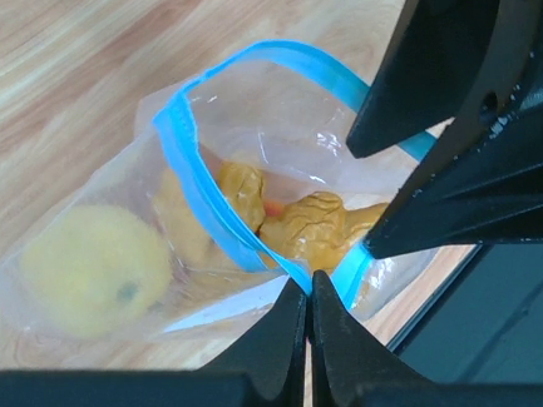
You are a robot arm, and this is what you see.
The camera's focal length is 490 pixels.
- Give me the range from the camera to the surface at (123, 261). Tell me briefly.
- The depth of the surface at (123, 261) is 28.1 centimetres.
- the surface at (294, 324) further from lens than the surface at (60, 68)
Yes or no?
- No
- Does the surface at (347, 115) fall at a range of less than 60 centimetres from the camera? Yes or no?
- Yes
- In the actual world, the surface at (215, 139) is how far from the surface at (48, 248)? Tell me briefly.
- Going straight from the surface at (215, 139) to the surface at (48, 248) covers 11.5 centimetres.
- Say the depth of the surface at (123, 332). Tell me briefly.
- The distance from the camera to the surface at (123, 332) is 29.6 centimetres.
